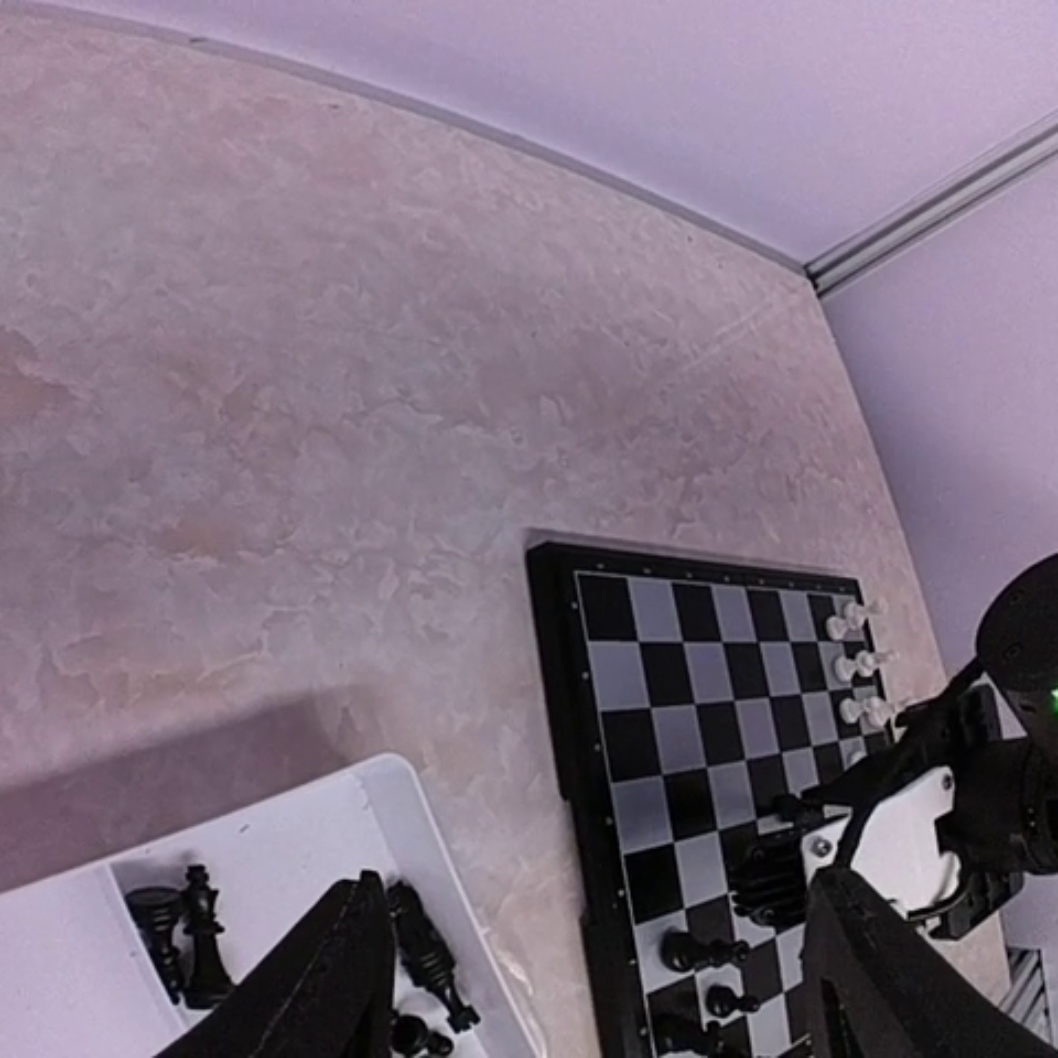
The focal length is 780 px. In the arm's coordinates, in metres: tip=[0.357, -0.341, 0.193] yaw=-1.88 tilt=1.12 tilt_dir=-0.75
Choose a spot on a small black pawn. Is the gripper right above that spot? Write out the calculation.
Small black pawn: pixel (155, 909)
Spot straight below the gripper: (225, 895)
Error right in the picture ≈ -0.026 m
Error up in the picture ≈ -0.008 m
Picture right, in the arm's axes = (cos(yaw), sin(yaw)) = (cos(-1.88), sin(-1.88)) = (-0.304, -0.953)
Picture up, in the arm's axes = (-sin(yaw), cos(yaw)) = (0.953, -0.304)
Move = error right × picture right + error up × picture up = -0.026 × (-0.304, -0.953) + (-0.008) × (0.953, -0.304) = (0.000, 0.027) m
Goal = tip + move = (0.357, -0.341) + (0.000, 0.027) = (0.357, -0.314) m
Length of the move = √(0.000² + 0.027²) = 0.027 m
Lined up (within 0.02 m)? 0.027 ≥ 0.02, so no
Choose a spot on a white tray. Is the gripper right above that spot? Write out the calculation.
White tray: pixel (34, 970)
Spot straight below the gripper: (225, 895)
Error right in the picture ≈ -0.061 m
Error up in the picture ≈ -0.034 m
Picture right, in the arm's axes = (cos(yaw), sin(yaw)) = (cos(-1.88), sin(-1.88)) = (-0.304, -0.953)
Picture up, in the arm's axes = (-sin(yaw), cos(yaw)) = (0.953, -0.304)
Move = error right × picture right + error up × picture up = -0.061 × (-0.304, -0.953) + (-0.034) × (0.953, -0.304) = (-0.014, 0.068) m
Goal = tip + move = (0.357, -0.341) + (-0.014, 0.068) = (0.343, -0.273) m
Length of the move = √((-0.014)² + 0.068²) = 0.069 m
Lined up (within 0.02 m)? 0.069 ≥ 0.02, so no
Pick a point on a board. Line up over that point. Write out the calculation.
Board: pixel (695, 693)
Spot straight below the gripper: (225, 895)
Error right in the picture ≈ 0.210 m
Error up in the picture ≈ 0.107 m
Picture right, in the arm's axes = (cos(yaw), sin(yaw)) = (cos(-1.88), sin(-1.88)) = (-0.304, -0.953)
Picture up, in the arm's axes = (-sin(yaw), cos(yaw)) = (0.953, -0.304)
Move = error right × picture right + error up × picture up = 0.210 × (-0.304, -0.953) + 0.107 × (0.953, -0.304) = (0.038, -0.233) m
Goal = tip + move = (0.357, -0.341) + (0.038, -0.233) = (0.395, -0.574) m
Length of the move = √(0.038² + (-0.233)²) = 0.236 m
Lined up already (within 0.02 m)? 0.236 ≥ 0.02, so no
